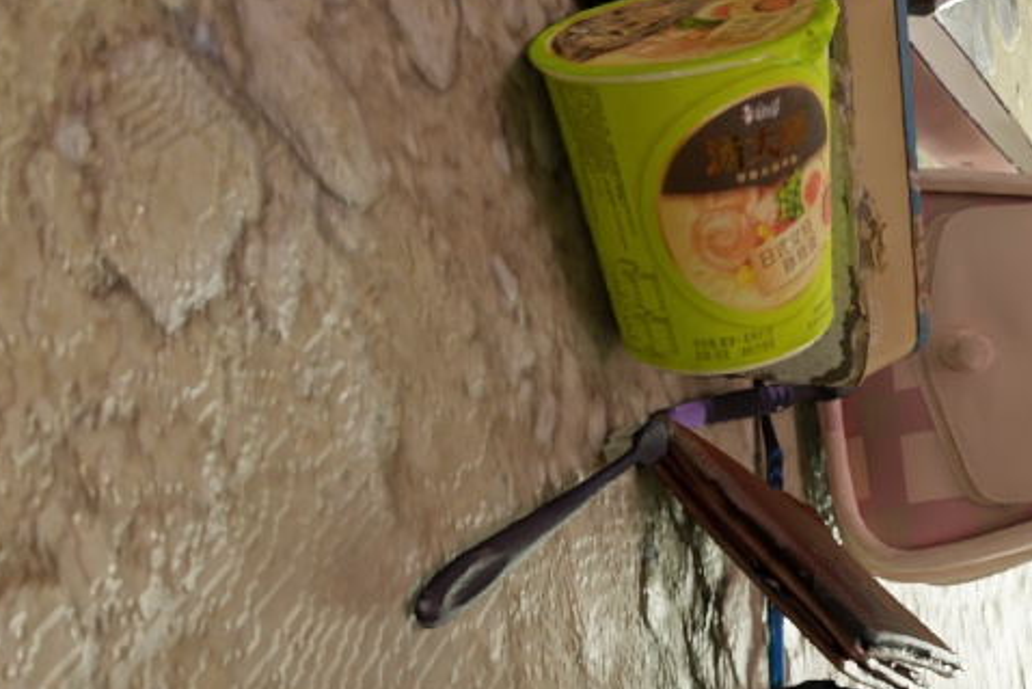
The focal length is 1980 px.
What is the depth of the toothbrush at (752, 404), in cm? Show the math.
Edge pixels: (670, 420), (834, 387)
Physical size parallel to the image plane ≈ 7.1 cm
Size in the image = √((834 − 670)² + (420 − 387)²) = 167 px
Depth = focal length × physical size / size in the image = 1980 × 7.1 / 167 = 84.2 cm
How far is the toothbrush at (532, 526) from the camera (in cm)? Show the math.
Edge pixels: (412, 619), (671, 422)
Physical size parallel to the image plane ≈ 10.5 cm
Size in the image = √((671 − 412)² + (619 − 422)²) = 325 px
Depth = focal length × physical size / size in the image = 1980 × 10.5 / 325 = 64.0 cm
